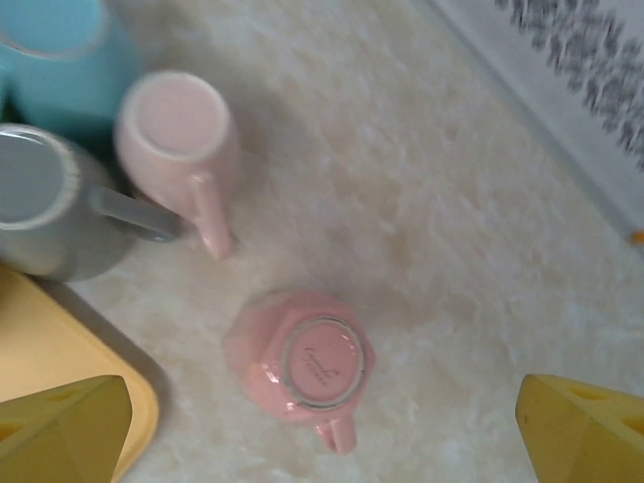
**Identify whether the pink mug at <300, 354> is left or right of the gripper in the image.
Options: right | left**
left

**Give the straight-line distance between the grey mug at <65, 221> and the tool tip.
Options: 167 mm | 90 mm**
167 mm

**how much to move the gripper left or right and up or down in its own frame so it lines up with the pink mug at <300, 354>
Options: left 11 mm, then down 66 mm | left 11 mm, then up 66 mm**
left 11 mm, then down 66 mm

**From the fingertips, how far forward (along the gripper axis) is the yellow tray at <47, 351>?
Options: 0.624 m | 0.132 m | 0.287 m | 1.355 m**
0.132 m

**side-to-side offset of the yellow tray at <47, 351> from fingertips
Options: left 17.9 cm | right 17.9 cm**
left 17.9 cm

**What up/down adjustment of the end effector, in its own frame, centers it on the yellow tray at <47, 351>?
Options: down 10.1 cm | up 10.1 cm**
down 10.1 cm

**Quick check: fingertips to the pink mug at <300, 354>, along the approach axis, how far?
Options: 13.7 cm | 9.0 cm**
9.0 cm

